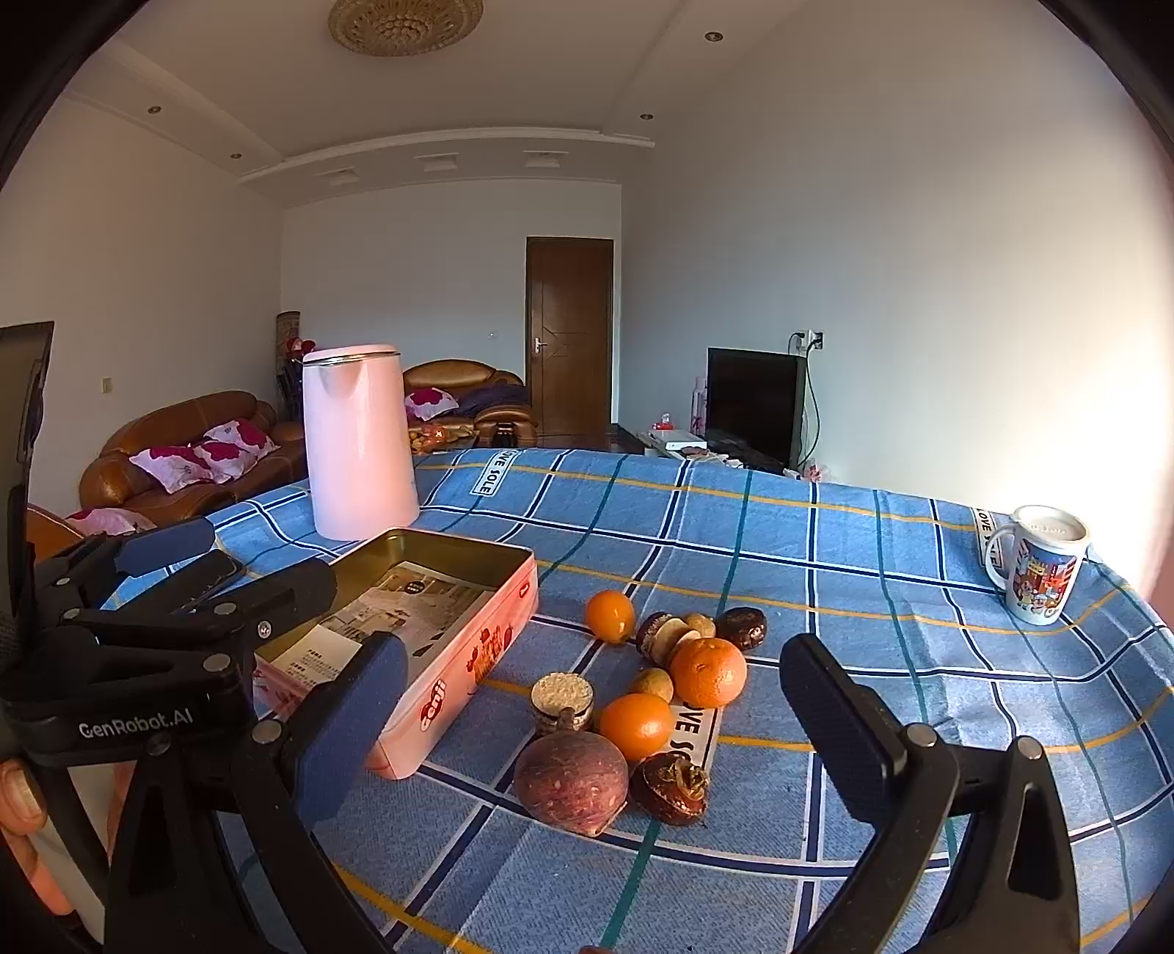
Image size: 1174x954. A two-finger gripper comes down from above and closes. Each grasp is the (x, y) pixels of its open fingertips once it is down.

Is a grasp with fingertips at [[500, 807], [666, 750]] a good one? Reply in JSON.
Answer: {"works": true}

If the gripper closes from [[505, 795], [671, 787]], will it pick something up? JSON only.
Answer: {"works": false, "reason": "slips"}

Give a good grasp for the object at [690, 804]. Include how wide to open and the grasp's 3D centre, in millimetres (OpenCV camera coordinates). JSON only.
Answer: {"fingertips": [[515, 847], [638, 754]], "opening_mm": 78, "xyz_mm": [-5, 133, 172]}

